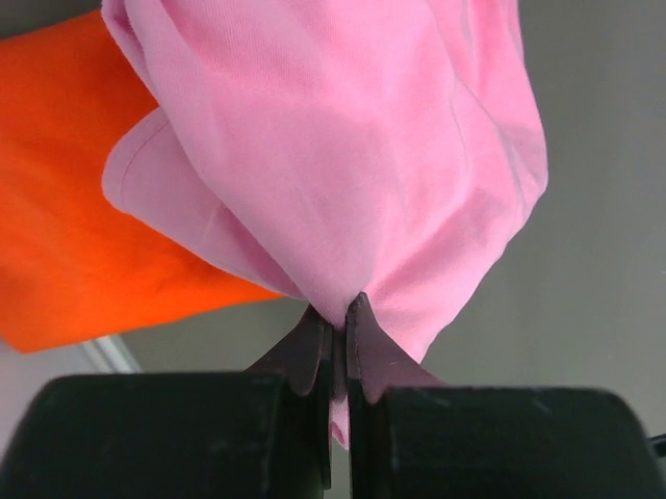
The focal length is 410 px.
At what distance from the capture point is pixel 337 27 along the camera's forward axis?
0.140 metres

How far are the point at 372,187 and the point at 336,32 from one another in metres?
0.055

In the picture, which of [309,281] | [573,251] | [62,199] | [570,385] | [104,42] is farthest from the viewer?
[573,251]

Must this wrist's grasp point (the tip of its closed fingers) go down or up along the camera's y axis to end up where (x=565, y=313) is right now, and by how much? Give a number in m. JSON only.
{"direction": "down", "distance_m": 0.037}

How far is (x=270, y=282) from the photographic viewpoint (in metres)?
0.144

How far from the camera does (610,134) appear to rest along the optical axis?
0.285 metres

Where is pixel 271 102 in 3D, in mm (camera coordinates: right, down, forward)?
(-23, -50, 136)

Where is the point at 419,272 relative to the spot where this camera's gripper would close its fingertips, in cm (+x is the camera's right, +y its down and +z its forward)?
(3.4, -0.9, 2.5)

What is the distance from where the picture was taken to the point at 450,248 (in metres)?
0.185

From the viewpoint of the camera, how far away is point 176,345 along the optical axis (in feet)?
1.083

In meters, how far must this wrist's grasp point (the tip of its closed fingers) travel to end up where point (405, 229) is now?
0.039

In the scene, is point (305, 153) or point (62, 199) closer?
point (305, 153)

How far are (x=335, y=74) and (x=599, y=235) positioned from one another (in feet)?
0.925

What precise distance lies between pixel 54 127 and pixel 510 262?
320 millimetres

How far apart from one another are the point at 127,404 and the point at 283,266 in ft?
0.301

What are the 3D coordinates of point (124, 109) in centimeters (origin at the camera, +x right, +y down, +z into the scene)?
(-11.4, -7.5, 21.5)

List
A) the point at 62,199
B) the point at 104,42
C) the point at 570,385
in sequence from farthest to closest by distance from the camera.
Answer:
the point at 62,199, the point at 104,42, the point at 570,385

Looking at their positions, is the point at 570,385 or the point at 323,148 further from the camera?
the point at 323,148

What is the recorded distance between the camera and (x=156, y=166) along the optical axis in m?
0.151

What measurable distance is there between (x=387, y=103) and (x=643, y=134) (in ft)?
0.786

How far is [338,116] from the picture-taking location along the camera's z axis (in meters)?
0.143

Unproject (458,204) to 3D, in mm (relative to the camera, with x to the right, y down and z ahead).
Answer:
(56, -21, 190)

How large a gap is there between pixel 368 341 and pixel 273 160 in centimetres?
6.7

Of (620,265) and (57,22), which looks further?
(620,265)

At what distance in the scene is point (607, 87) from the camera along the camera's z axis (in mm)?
270

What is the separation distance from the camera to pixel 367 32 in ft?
0.482

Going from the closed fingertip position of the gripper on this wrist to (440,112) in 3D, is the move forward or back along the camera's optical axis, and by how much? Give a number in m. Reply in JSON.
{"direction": "forward", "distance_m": 0.025}
